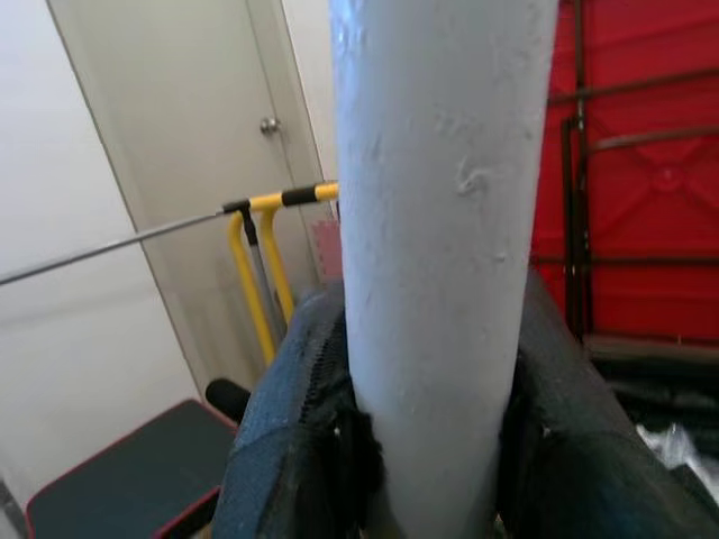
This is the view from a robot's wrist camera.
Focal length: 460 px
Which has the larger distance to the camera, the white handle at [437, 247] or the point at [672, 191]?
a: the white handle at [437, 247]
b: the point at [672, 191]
b
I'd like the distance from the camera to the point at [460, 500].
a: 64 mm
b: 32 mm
a
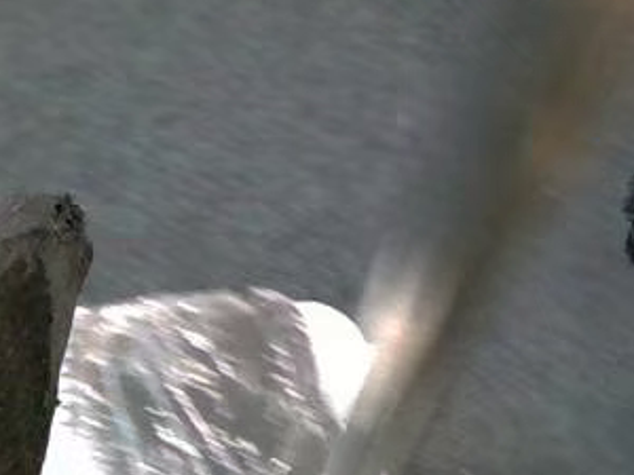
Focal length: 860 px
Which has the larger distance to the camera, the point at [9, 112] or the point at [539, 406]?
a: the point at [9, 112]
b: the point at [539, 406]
a
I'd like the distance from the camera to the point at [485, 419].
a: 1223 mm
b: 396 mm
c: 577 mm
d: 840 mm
b
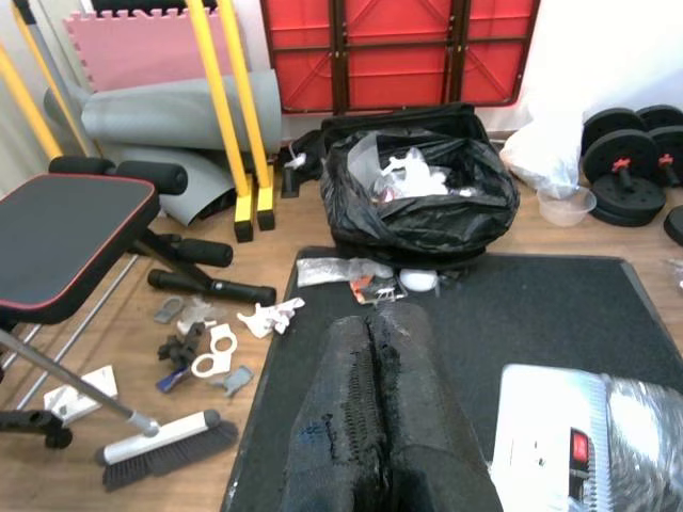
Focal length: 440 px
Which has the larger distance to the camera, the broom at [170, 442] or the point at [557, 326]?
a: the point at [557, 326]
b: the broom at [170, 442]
a
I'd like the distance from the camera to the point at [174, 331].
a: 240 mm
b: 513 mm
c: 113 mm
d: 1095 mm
d
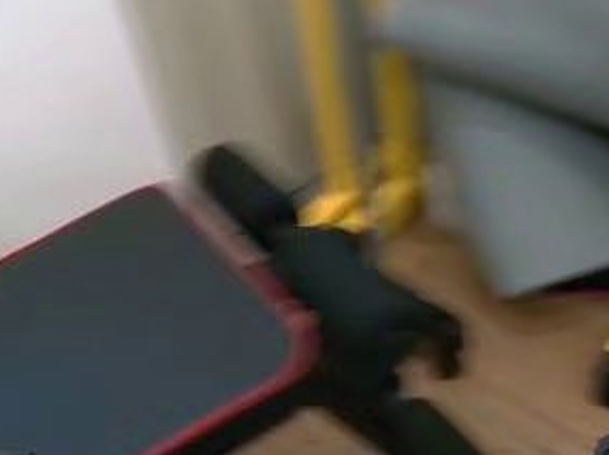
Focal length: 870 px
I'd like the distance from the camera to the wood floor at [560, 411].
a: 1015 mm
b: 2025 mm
a
